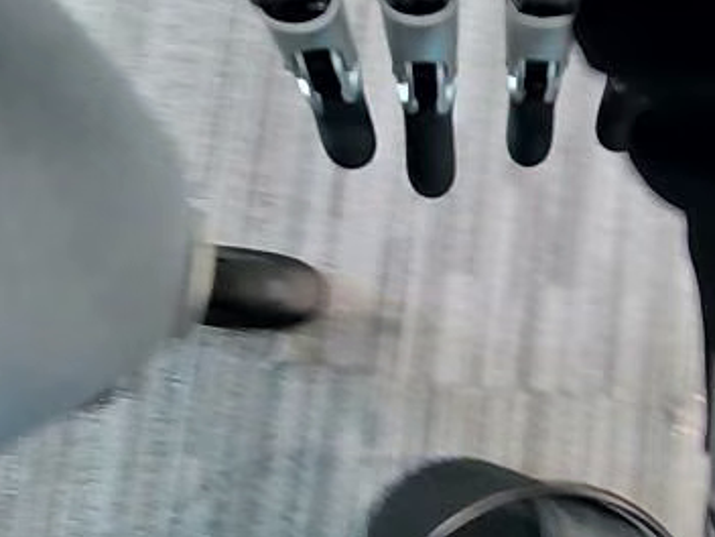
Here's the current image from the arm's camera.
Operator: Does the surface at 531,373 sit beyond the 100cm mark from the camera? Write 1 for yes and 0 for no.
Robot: 0
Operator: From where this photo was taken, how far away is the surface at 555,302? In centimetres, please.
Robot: 58.3
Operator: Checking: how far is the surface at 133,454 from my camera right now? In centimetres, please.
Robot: 53.5
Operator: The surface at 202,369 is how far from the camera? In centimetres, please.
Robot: 54.3
